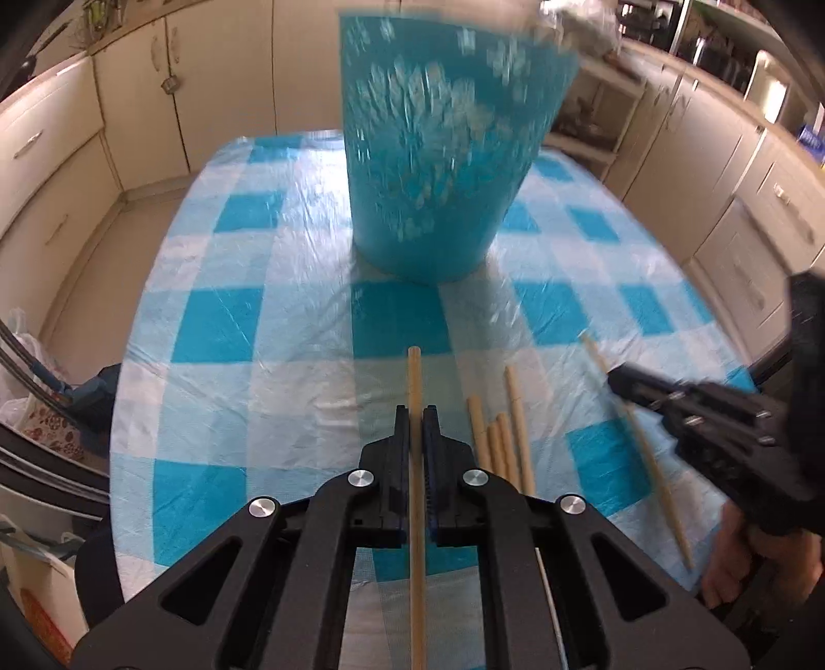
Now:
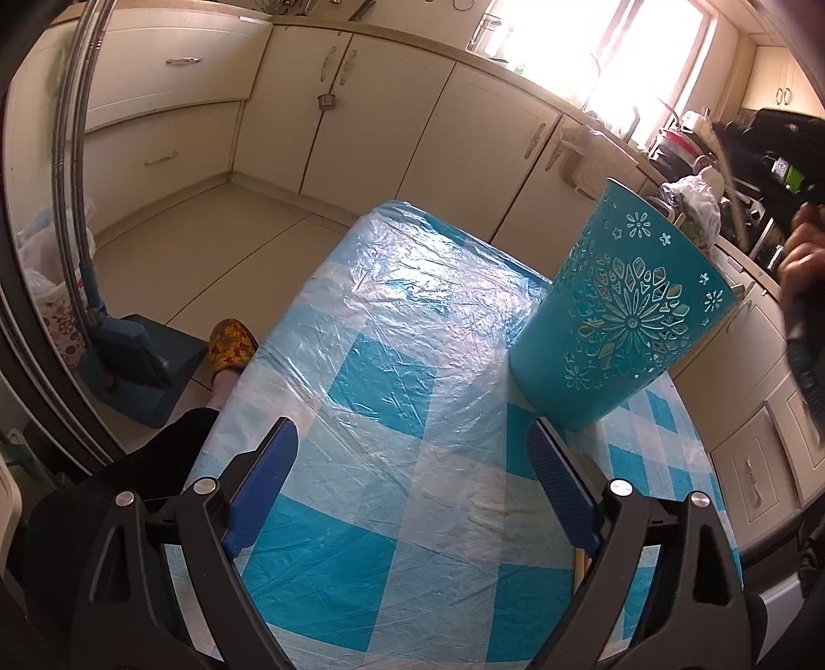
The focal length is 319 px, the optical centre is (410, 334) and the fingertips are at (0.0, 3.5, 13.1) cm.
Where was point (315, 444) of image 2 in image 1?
[169, 406]
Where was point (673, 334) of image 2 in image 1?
[474, 122]
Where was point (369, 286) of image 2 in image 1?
[198, 242]
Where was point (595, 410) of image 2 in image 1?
[464, 250]
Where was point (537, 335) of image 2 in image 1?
[357, 199]
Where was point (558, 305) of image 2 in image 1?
[353, 158]
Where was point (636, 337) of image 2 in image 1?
[424, 153]
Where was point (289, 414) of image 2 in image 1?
[148, 392]
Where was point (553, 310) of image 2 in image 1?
[353, 165]
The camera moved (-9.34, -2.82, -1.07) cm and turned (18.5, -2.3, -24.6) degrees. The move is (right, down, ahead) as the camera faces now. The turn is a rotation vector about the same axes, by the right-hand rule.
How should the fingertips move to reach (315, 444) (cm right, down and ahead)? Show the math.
Match in image 1: (169, 406)
Lens distortion: too large to triangulate
Estimated depth ≈ 13.8 cm
Right of the camera ≈ -4.4 cm
Down from the camera ≈ 5.1 cm
Offset = (right, down, depth) - fingertips = (-4.4, 5.1, 13.8) - (0.0, 3.5, 13.1) = (-4.4, 1.6, 0.7) cm
Between the fingers? no
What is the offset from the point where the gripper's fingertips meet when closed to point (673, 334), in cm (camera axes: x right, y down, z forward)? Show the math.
Match in image 1: (474, 122)
Lens distortion: too large to triangulate
Estimated depth ≈ 13.7 cm
Right of the camera ≈ 15.2 cm
Down from the camera ≈ 0.0 cm
Offset = (right, down, depth) - fingertips = (15.2, 0.0, 13.7) - (0.0, 3.5, 13.1) = (15.2, -3.5, 0.6) cm
Between the fingers? no
